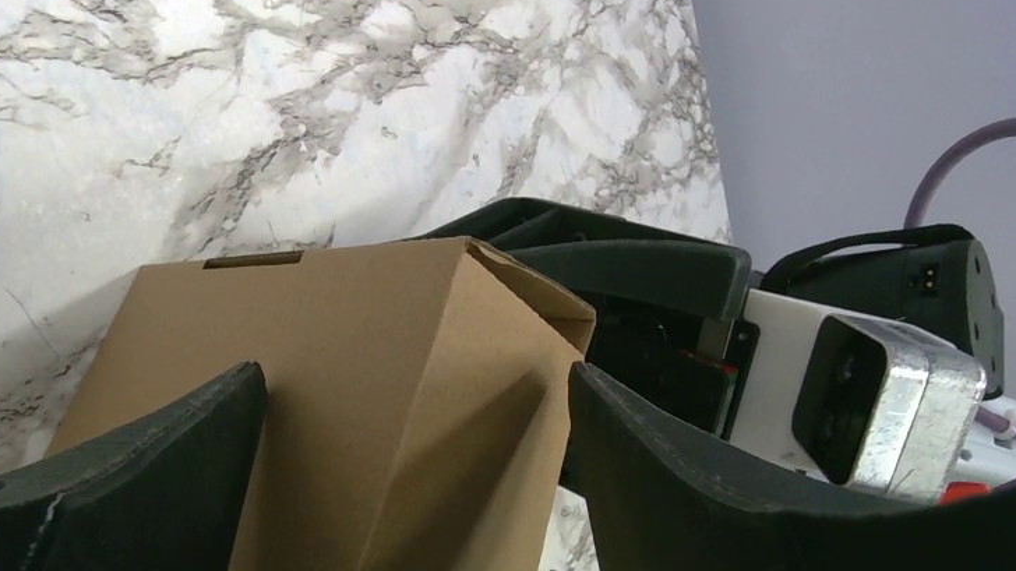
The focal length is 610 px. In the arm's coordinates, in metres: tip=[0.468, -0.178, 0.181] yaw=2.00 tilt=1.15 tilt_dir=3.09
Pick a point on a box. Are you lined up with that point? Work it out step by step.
Box: at (415, 341)
Spot straight below the gripper: (414, 375)
Error right in the picture ~ -0.016 m
Error up in the picture ~ 0.008 m
Picture right, in the arm's axes = (cos(yaw), sin(yaw)) = (cos(2.00), sin(2.00)) = (-0.416, 0.909)
Picture up, in the arm's axes = (-sin(yaw), cos(yaw)) = (-0.909, -0.416)
Move = error right * picture right + error up * picture up = -0.016 * (-0.416, 0.909) + 0.008 * (-0.909, -0.416) = (-0.001, -0.018) m
Target = tip + move = (0.468, -0.178) + (-0.001, -0.018) = (0.467, -0.196) m
Distance to move = sqrt((-0.001)**2 + (-0.018)**2) = 0.018 m
Lined up (within 0.02 m)? 0.018 < 0.02, so yes
